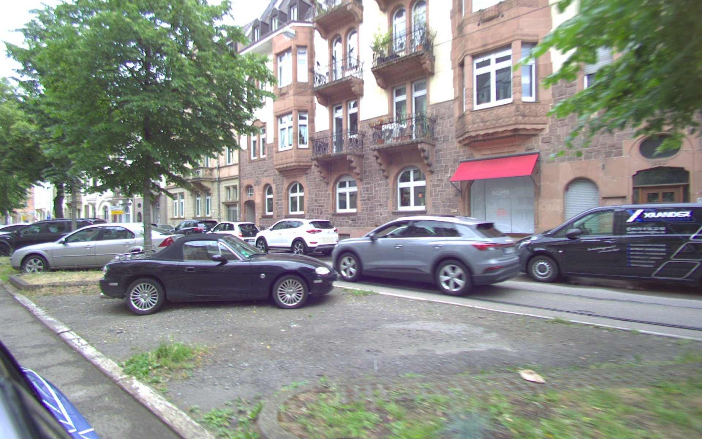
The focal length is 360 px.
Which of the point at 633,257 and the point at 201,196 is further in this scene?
the point at 201,196

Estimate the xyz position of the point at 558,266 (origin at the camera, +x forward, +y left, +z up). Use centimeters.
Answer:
(620, -362, -79)

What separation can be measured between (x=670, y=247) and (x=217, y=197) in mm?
26008

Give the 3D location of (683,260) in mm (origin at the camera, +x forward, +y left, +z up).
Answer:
(7219, -6681, -818)

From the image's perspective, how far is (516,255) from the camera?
6.61 metres

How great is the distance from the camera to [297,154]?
68.0ft

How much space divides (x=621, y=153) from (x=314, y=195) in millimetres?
14007

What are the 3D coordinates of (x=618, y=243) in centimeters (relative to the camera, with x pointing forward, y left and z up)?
(783, -586, -53)

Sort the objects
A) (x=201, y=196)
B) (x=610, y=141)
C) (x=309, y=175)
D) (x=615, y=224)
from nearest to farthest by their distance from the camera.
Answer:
(x=615, y=224), (x=610, y=141), (x=309, y=175), (x=201, y=196)

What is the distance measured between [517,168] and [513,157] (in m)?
0.87

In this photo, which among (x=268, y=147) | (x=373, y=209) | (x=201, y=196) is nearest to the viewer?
(x=373, y=209)

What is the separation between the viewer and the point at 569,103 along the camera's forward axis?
12.6 ft

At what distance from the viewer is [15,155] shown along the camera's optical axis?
18.2m

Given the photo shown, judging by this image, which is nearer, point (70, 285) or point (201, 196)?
point (70, 285)

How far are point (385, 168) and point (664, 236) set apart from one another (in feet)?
36.9

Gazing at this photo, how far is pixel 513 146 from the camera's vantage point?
13.7 metres

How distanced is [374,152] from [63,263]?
39.6 ft

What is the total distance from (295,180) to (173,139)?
509 inches

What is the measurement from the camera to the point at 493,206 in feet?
49.1

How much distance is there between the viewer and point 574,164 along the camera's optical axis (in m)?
12.5

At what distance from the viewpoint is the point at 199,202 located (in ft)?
97.6

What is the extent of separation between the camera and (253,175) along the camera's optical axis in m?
24.6
